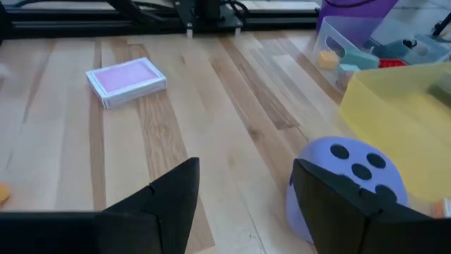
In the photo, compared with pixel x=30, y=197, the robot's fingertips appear higher.
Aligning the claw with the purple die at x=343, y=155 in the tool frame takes 92 mm to the right and 38 mm down.
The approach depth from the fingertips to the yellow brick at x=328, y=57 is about 335 mm.
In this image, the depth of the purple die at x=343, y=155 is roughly 201 mm.
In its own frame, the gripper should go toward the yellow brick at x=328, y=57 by 173 mm to the right and 29 mm up.
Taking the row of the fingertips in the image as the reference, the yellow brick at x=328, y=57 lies above it.
